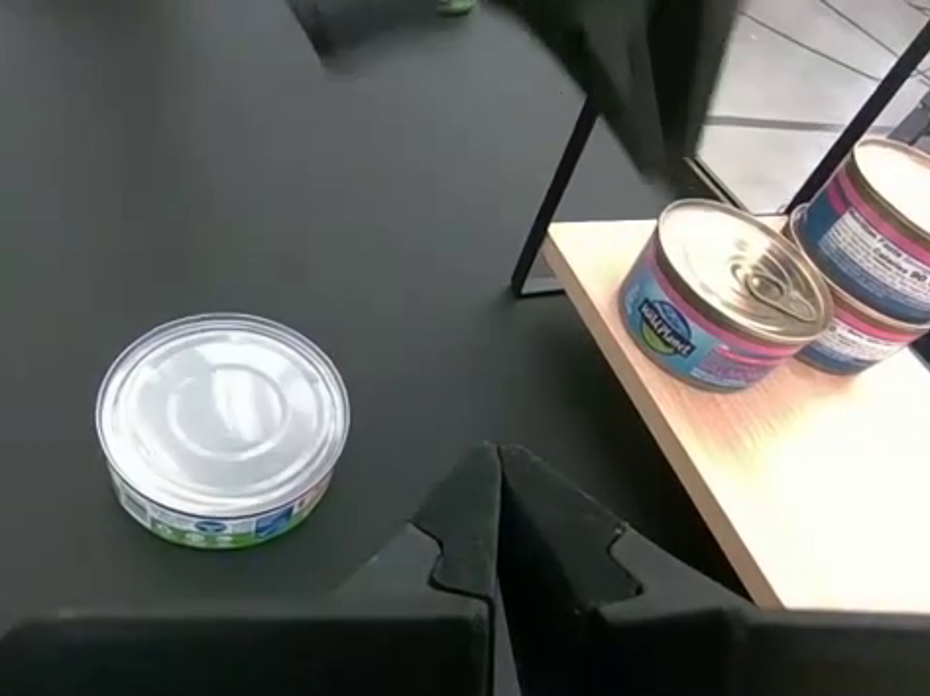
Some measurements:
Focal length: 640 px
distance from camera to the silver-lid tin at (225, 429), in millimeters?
219 mm
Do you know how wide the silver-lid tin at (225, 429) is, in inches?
3.2 in
